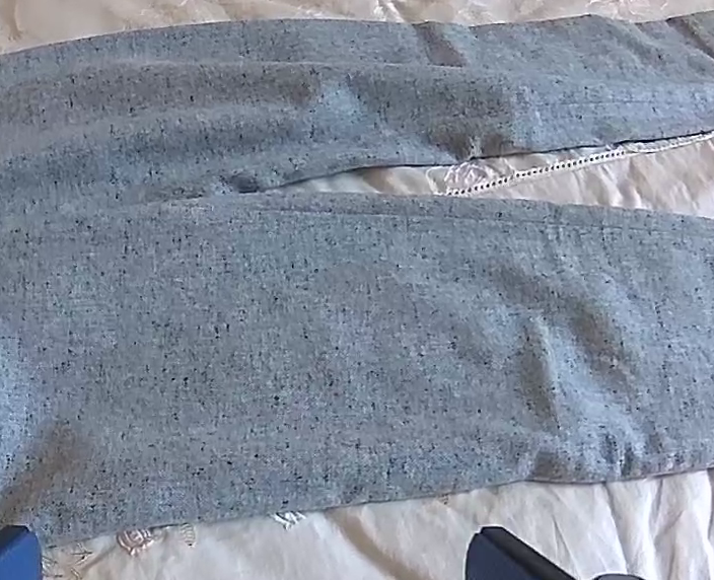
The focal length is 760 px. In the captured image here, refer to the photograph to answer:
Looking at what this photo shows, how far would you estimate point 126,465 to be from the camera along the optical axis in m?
0.339

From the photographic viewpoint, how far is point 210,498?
337 millimetres

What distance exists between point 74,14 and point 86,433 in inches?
14.14

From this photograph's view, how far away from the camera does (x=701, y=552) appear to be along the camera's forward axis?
0.343 meters

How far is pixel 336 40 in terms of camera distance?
522 millimetres

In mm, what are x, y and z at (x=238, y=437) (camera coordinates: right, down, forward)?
(-56, 71, 356)

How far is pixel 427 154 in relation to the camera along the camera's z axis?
18.55 inches

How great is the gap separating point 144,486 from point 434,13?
16.26 inches

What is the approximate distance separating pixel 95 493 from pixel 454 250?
23.1 centimetres

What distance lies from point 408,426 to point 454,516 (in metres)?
0.050

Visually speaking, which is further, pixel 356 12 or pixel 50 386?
pixel 356 12

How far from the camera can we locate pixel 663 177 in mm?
469

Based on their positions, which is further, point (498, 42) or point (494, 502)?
point (498, 42)

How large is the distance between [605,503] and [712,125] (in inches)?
11.90

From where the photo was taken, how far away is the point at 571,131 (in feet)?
1.575

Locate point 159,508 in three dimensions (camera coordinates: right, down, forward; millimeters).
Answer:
(-90, 100, 330)

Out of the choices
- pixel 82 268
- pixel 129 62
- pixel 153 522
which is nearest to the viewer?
pixel 153 522

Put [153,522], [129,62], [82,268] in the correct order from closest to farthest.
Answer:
1. [153,522]
2. [82,268]
3. [129,62]

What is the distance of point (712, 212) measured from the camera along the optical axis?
45.7cm

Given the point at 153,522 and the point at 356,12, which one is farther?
the point at 356,12

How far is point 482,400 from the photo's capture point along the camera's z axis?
374mm

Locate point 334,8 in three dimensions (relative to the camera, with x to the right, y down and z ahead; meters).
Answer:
(-0.013, -0.217, 0.556)

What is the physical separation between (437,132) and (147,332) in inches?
8.66
